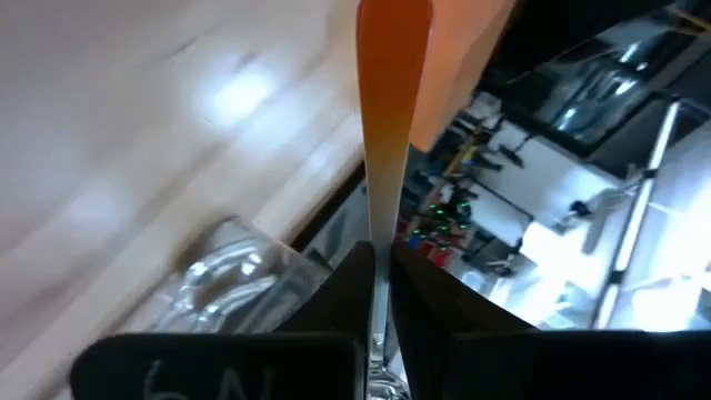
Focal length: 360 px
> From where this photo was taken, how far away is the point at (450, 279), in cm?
The camera is 7.9 centimeters from the point at (450, 279).
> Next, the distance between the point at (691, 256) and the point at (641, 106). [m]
Estimated: 1.862 meters.
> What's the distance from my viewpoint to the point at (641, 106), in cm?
Around 406.2 centimeters.
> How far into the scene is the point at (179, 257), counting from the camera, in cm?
Close to 24.2 centimeters.
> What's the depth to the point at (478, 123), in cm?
379.9 centimeters, roughly.
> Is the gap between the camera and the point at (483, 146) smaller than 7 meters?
Yes.
